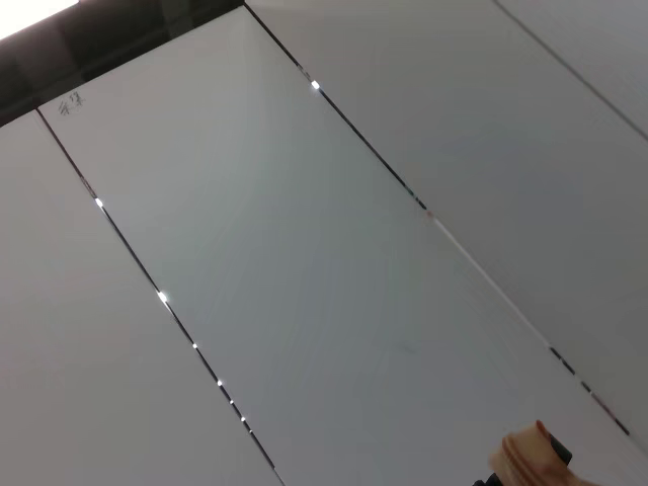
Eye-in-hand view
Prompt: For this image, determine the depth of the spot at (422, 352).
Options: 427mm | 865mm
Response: 865mm

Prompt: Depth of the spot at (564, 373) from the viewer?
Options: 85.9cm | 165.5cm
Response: 85.9cm

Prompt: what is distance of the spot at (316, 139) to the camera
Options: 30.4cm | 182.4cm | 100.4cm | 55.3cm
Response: 100.4cm

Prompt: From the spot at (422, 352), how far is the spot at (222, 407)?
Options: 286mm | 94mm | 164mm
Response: 286mm

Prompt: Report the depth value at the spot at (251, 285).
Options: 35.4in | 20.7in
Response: 35.4in

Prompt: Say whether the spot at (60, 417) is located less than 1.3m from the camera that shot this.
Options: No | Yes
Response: Yes

